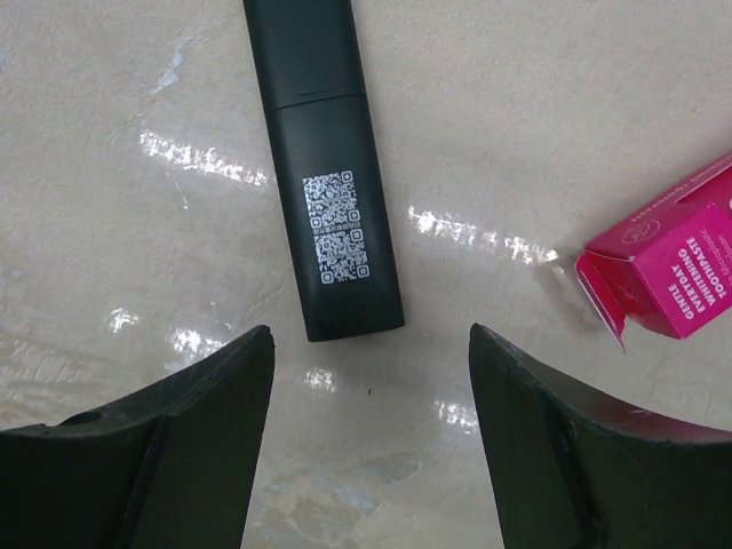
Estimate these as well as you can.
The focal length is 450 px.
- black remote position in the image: 326,172
